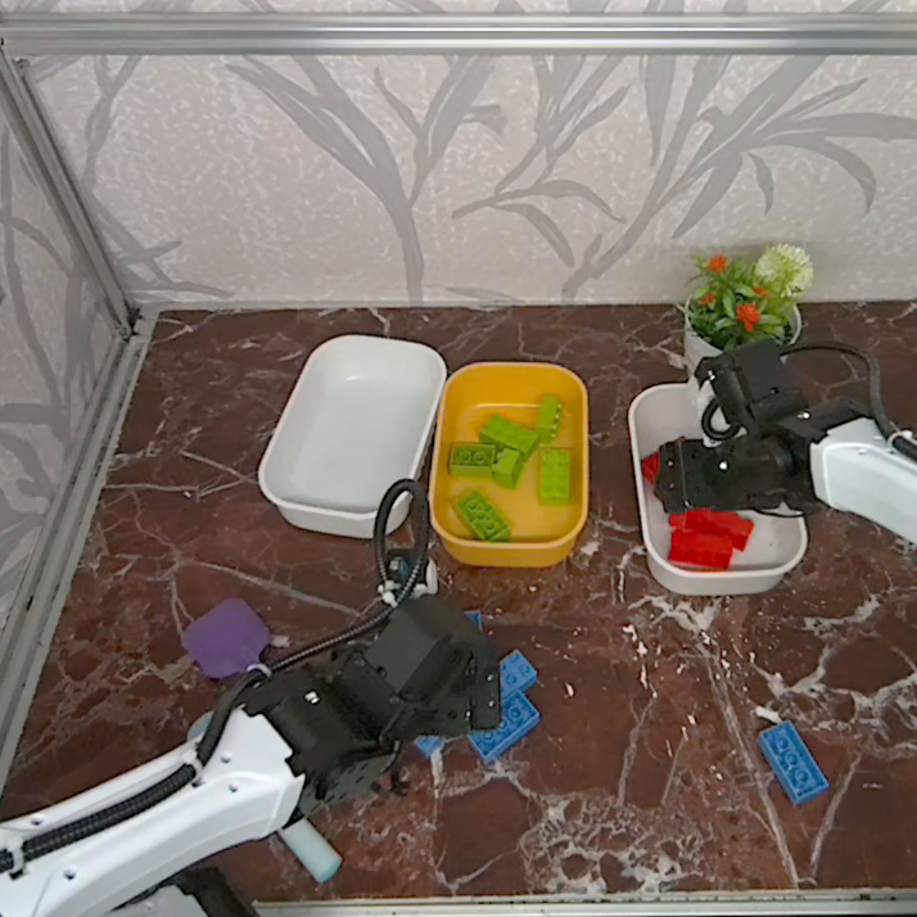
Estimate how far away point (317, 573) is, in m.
0.988
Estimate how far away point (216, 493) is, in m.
1.056
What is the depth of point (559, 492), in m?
1.032
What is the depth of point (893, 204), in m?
1.158
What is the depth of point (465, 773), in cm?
86.0
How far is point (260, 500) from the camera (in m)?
0.979
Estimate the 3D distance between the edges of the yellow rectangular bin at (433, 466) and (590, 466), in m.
0.174
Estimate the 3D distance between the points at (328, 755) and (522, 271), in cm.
76.7
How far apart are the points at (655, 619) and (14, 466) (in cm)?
71.2
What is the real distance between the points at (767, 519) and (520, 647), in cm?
30.9
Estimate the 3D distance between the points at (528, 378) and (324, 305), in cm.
33.6
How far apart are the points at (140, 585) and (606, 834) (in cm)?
53.2
